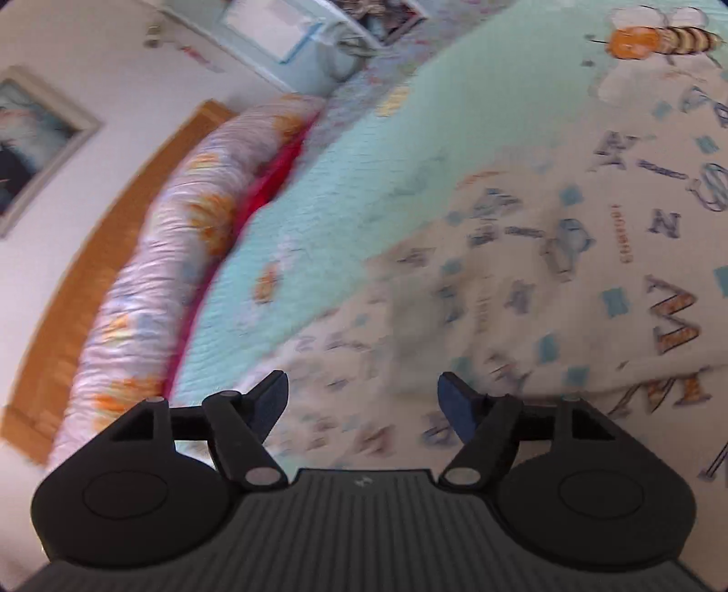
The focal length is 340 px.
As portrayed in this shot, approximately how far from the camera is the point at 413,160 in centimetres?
33.9

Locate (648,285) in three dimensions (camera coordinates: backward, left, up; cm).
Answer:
(-9.9, -11.0, 0.5)

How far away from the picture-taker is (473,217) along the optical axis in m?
0.207

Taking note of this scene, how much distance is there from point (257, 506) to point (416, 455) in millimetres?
121

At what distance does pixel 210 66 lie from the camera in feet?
5.379

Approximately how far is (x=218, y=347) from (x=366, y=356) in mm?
444

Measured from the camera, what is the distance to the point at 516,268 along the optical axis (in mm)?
161

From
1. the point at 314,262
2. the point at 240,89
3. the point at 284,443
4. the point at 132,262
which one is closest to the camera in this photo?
the point at 284,443

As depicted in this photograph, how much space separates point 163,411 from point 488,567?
79 mm

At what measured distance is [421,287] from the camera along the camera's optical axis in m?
0.215

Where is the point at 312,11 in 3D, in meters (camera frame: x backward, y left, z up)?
(-1.546, 0.336, 1.791)

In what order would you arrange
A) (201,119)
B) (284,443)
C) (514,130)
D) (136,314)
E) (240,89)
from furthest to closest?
(240,89) → (201,119) → (136,314) → (284,443) → (514,130)

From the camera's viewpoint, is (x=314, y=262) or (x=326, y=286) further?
(x=314, y=262)

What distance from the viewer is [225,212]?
867 millimetres

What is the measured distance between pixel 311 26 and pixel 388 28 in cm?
48.8

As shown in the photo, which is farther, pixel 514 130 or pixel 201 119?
pixel 201 119

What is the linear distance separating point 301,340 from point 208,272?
1.971ft

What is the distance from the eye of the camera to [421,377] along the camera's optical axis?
17.8cm

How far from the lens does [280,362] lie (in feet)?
1.113

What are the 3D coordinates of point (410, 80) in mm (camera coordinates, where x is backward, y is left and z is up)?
(-526, -81, 397)

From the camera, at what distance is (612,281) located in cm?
11.4

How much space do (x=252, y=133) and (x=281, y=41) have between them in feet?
4.505

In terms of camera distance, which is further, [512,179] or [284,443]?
[284,443]
